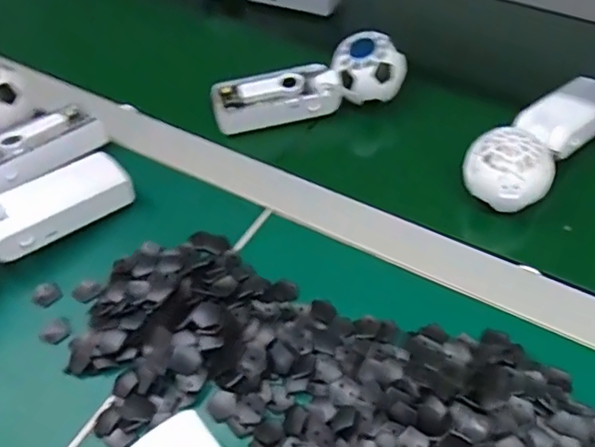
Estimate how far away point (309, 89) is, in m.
0.50
